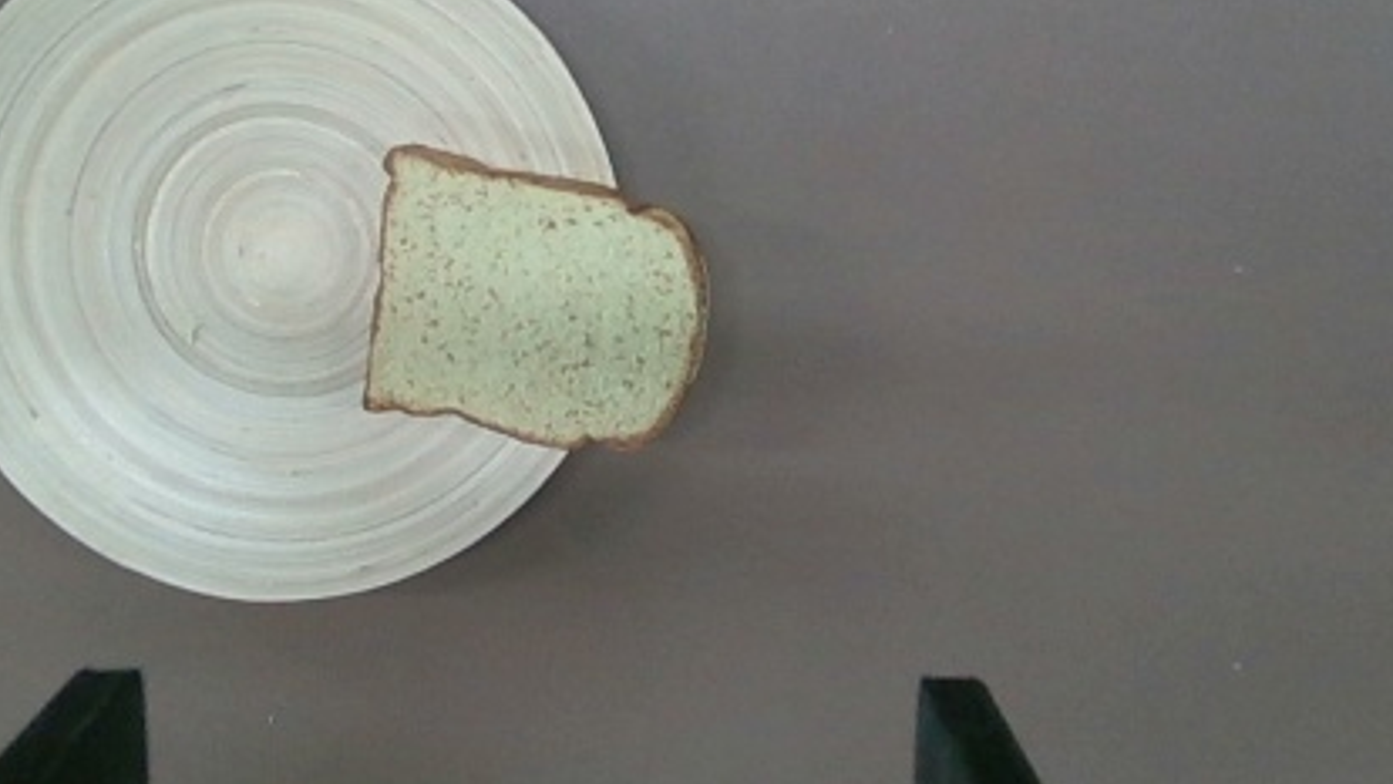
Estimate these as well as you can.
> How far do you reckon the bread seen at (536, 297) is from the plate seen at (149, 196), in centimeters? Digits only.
18.0
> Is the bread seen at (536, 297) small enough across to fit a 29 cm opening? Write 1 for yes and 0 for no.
1
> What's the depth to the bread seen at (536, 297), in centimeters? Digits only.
53.9
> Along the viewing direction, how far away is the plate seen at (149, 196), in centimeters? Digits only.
57.1
